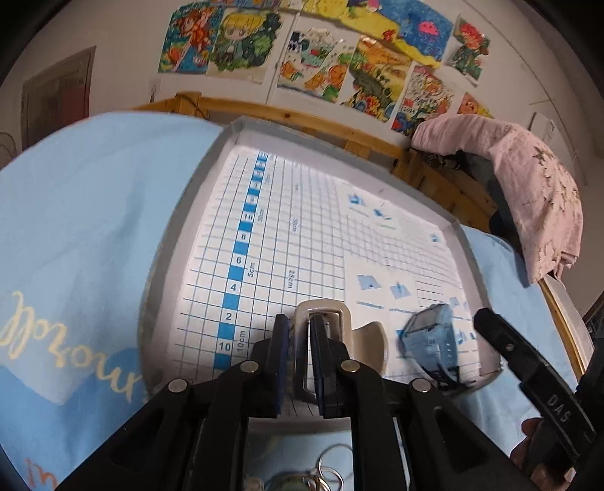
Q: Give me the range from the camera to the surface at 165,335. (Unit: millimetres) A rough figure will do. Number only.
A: 112
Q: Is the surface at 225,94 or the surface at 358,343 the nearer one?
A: surface at 358,343
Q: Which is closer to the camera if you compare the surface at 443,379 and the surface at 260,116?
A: surface at 443,379
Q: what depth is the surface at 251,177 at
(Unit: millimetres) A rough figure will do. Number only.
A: 203
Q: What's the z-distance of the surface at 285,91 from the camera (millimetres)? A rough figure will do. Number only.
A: 777
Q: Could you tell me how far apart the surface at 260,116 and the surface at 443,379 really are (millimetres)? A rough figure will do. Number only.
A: 1011
